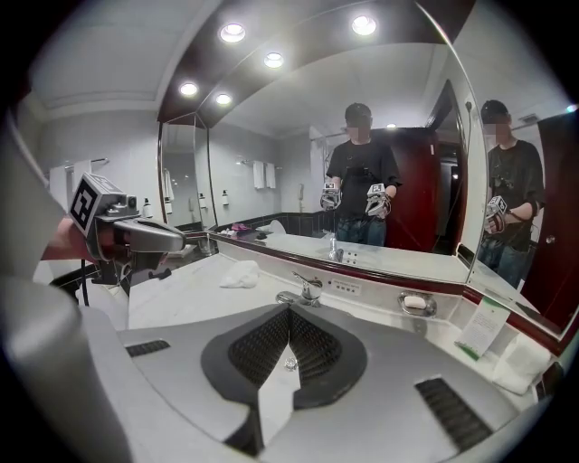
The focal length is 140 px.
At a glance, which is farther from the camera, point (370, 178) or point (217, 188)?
point (217, 188)

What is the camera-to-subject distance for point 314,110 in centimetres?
125.7

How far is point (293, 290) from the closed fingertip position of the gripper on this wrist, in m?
0.42

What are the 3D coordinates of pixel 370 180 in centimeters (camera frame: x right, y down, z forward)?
(54.3, -36.6, 82.4)

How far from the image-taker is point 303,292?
361 mm

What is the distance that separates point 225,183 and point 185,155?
60.6 centimetres

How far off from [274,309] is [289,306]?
0.48 inches

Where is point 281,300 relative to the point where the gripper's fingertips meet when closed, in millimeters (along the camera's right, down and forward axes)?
(-24, 174, 331)

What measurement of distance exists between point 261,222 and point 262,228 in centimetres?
14.0

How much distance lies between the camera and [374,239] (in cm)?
93.3

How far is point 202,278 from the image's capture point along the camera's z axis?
58.2cm

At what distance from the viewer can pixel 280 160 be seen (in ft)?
6.36

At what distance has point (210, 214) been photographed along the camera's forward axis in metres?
1.34

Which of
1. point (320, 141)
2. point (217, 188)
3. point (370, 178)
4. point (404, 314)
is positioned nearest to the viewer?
point (404, 314)

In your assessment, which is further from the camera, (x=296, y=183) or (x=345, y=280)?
(x=296, y=183)

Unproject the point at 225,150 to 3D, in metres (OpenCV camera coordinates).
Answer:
(-0.734, -0.939, 1.316)

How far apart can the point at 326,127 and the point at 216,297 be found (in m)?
2.20

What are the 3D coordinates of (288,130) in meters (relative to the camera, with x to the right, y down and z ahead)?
(-0.041, -1.513, 1.727)

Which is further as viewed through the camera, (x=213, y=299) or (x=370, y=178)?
(x=370, y=178)

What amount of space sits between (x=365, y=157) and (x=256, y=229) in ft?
4.76

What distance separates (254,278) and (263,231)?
898 millimetres

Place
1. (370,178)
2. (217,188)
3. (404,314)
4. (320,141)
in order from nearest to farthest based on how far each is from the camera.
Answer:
(404,314), (370,178), (217,188), (320,141)

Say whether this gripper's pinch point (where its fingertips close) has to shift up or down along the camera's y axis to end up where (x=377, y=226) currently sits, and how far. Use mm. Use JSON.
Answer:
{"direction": "up", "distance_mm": 107}

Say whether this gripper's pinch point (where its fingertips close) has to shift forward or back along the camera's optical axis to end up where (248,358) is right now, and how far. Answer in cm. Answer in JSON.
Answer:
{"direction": "back", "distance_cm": 5.1}

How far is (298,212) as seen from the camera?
2069 millimetres

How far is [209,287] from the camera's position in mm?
517

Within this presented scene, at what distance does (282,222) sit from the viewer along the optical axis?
219.5 cm
